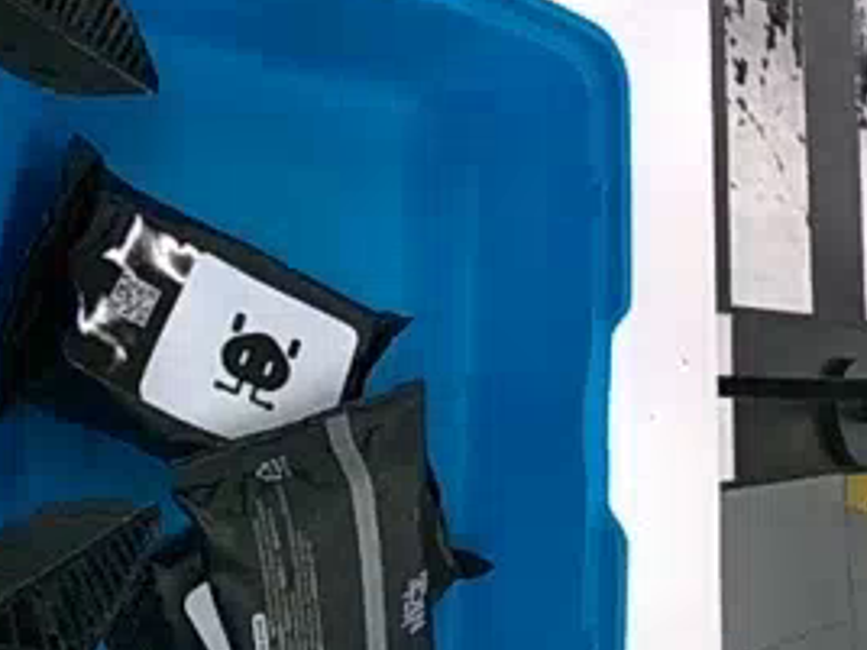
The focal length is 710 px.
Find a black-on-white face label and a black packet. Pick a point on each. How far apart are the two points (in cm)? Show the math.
Black-on-white face label: at (250, 367), depth ≈ 23.7 cm
Black packet: at (153, 308), depth ≈ 22.3 cm
Difference in the image plane ≈ 3.4 cm
Depth difference = 23.7 − 22.3 = 1.4 cm
Distance = √(difference in the image plane² + depth difference²) = √(3.4² + 1.4²) = 3.7 cm
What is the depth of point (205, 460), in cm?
20.4
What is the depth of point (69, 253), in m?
0.211
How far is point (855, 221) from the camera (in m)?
2.157
